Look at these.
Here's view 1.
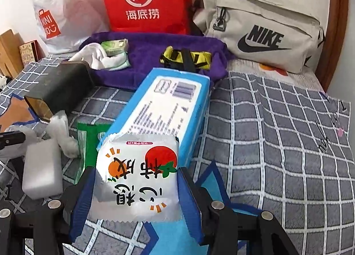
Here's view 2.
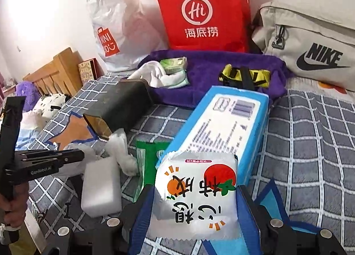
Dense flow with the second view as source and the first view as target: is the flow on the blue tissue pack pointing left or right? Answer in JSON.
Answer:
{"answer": "left"}
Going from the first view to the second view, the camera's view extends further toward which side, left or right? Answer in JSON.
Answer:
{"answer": "left"}
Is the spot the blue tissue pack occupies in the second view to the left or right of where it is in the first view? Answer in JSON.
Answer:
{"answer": "right"}
